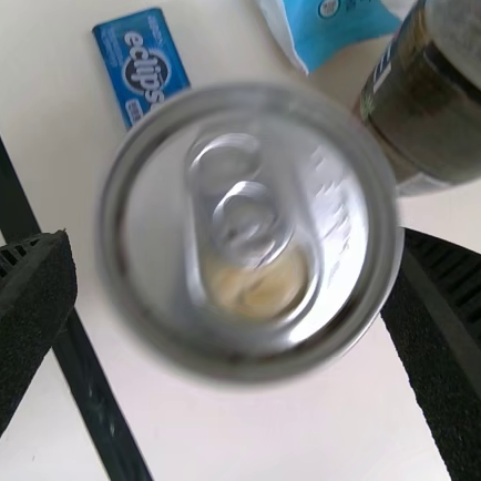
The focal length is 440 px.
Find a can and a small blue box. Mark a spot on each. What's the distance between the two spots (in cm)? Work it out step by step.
Can: pixel (249, 232), depth ≈ 9.5 cm
Small blue box: pixel (144, 64), depth ≈ 22.5 cm
Offset in the image plane ≈ 9.9 cm
Depth offset = 22.5 - 9.5 = 13.0 cm
Straight-line distance = sqrt(offset in the image plane^2 + depth offset^2) = sqrt(9.9^2 + 13.0^2) = 16.3 cm
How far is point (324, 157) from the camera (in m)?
0.098
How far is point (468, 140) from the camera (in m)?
0.149
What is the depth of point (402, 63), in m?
0.149
